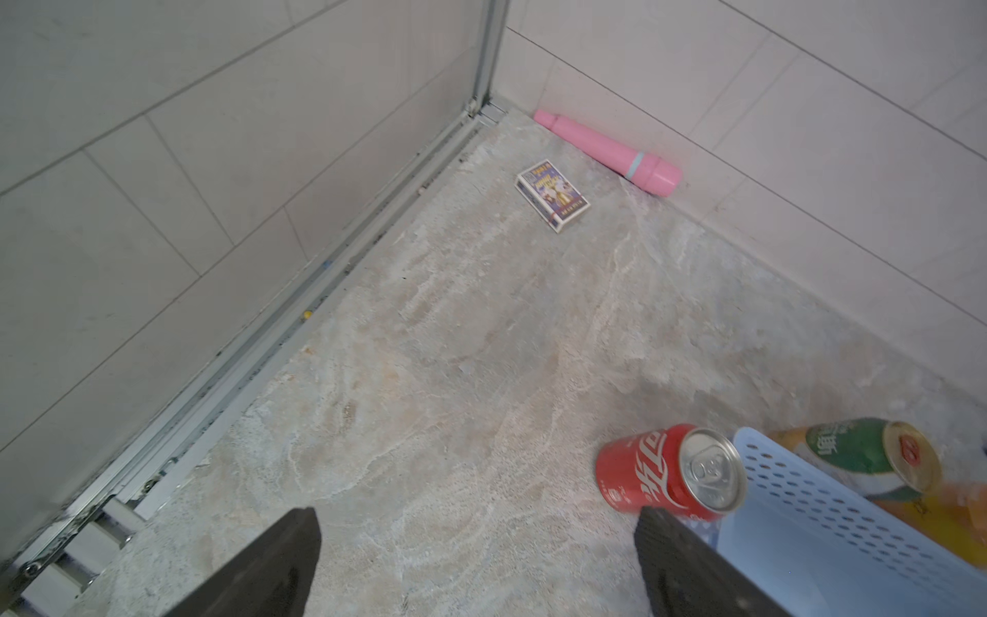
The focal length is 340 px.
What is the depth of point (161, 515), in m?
0.258
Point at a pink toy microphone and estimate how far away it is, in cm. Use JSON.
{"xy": [656, 176], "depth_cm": 48.5}
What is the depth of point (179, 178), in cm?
23.1
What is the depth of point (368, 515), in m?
0.285
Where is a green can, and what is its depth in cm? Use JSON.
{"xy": [875, 453], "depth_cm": 28.7}
